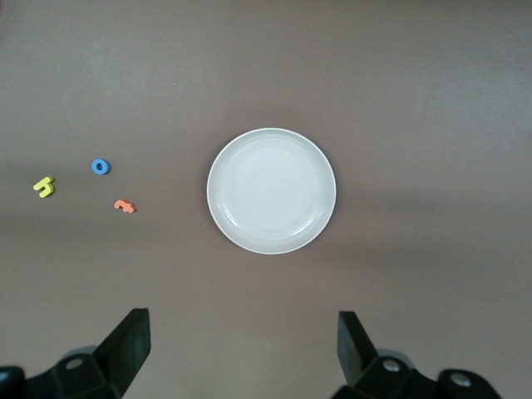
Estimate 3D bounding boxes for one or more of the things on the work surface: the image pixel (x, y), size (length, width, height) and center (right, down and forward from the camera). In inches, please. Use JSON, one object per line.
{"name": "white plate", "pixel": [270, 190], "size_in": [7.7, 7.6, 0.8], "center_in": [0.3, -0.4, 20.0]}

